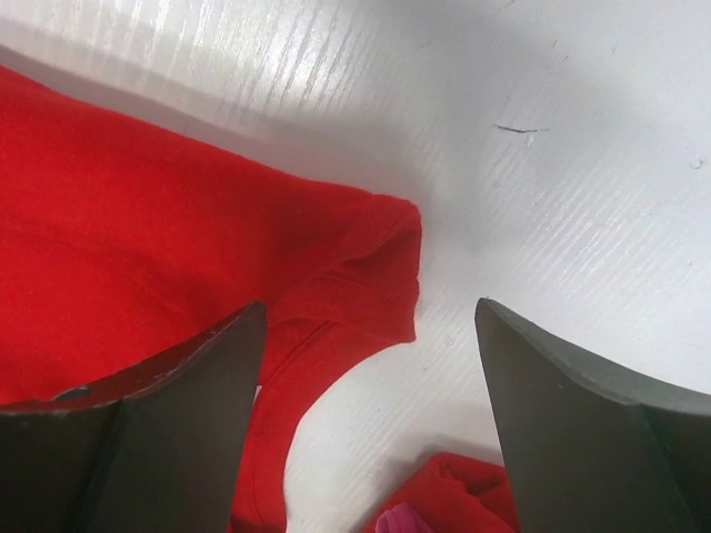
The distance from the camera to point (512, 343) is 11.5 cm.
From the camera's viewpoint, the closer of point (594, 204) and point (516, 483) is point (516, 483).
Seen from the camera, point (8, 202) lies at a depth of 14.3 cm.
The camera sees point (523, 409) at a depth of 10.9 cm.
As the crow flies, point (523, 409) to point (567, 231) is 7.1 cm.
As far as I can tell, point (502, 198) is 14.5 cm from the camera.
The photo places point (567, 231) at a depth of 14.9 cm.
